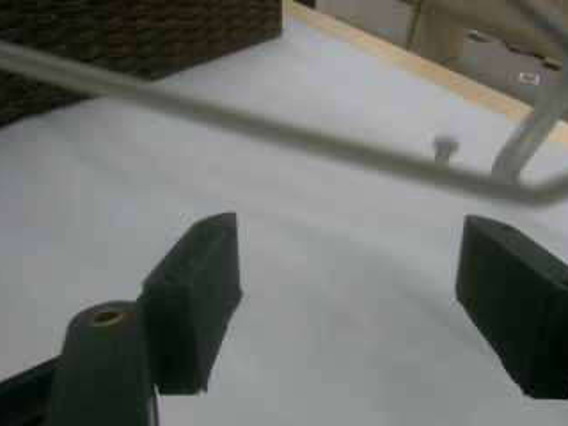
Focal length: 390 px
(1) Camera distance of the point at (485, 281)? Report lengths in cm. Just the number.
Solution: 8.6
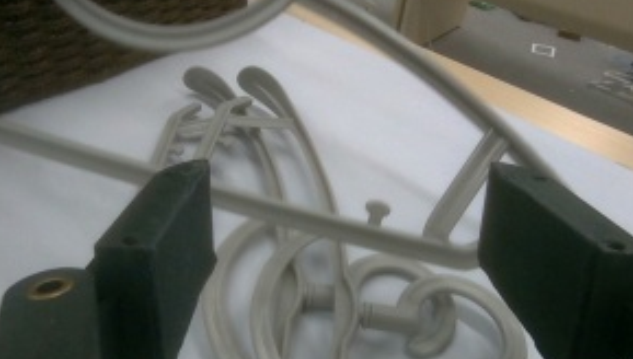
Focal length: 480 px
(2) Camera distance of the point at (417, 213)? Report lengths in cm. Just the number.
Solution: 31.9
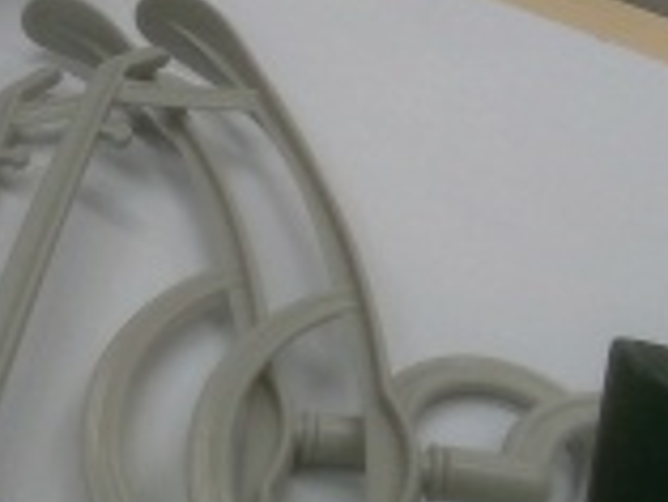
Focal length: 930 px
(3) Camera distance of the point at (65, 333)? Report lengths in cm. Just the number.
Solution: 25.3
